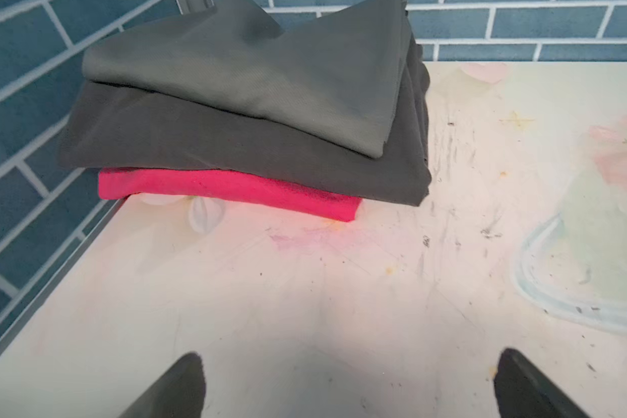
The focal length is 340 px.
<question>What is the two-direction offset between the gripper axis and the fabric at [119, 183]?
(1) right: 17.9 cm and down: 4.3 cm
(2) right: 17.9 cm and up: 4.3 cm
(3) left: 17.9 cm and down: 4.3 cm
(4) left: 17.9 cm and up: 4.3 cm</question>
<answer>(3)</answer>
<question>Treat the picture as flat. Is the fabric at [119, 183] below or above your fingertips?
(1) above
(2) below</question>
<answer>(1)</answer>
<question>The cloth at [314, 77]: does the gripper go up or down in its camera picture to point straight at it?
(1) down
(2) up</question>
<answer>(2)</answer>
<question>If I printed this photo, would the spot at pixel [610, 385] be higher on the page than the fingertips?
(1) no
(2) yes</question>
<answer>(1)</answer>
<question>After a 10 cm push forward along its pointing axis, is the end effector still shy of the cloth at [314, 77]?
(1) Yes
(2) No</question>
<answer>(1)</answer>
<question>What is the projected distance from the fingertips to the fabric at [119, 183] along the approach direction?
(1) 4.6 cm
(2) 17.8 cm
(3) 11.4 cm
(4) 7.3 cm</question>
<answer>(2)</answer>
